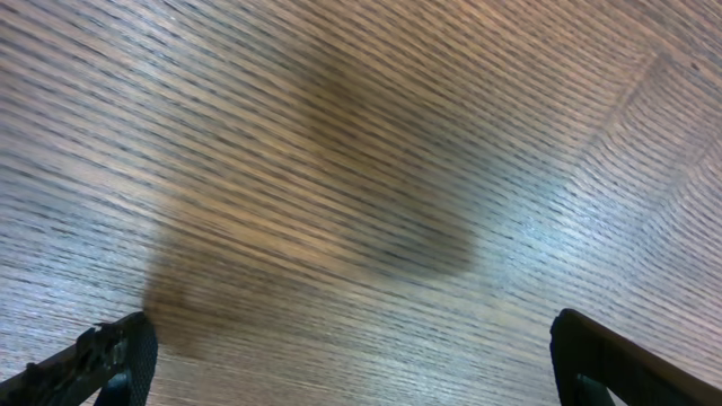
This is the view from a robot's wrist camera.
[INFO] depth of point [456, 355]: 0.124 m.
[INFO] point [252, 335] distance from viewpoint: 0.108 m.
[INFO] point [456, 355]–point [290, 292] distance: 0.062 m.
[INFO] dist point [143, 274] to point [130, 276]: 0.003 m.
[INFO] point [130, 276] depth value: 0.096 m.
